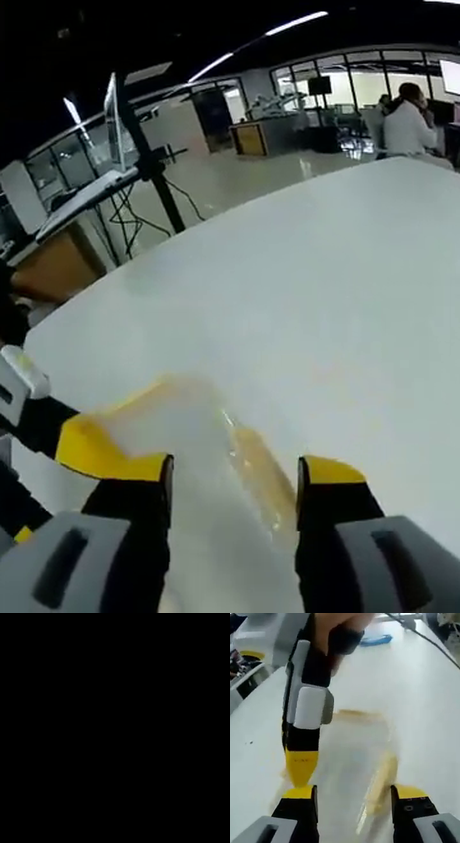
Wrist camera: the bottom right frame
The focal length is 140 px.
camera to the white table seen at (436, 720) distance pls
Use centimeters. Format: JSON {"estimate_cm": 22.6}
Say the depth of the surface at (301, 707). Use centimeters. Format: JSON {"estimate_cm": 9.8}
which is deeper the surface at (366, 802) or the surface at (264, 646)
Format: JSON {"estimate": "surface at (366, 802)"}
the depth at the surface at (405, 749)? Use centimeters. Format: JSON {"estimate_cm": 21.4}
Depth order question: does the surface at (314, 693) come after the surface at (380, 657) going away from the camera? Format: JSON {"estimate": false}
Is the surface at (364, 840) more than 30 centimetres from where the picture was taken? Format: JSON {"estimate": false}
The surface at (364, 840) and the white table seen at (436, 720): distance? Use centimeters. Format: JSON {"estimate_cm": 23.7}
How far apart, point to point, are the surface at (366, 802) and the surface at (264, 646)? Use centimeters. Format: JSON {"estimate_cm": 21.7}
